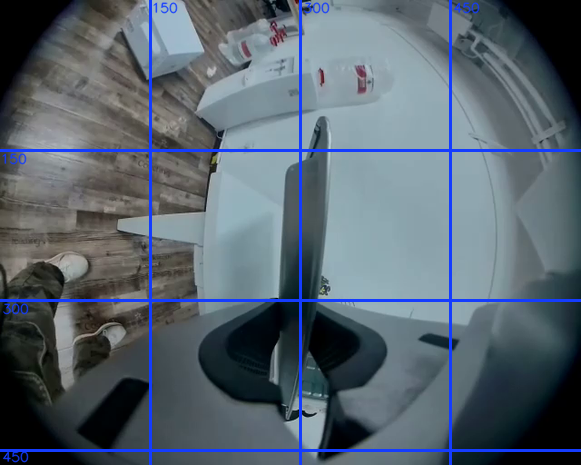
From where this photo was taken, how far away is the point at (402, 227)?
23in.
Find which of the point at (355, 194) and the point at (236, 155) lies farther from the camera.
The point at (236, 155).
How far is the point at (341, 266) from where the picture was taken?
27in.
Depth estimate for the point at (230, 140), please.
36in.
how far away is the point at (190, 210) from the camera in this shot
33in.
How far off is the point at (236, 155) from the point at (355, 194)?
33in.
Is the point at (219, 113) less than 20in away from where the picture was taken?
No.
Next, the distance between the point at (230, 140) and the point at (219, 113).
9in.
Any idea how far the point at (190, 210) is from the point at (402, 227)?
52in.
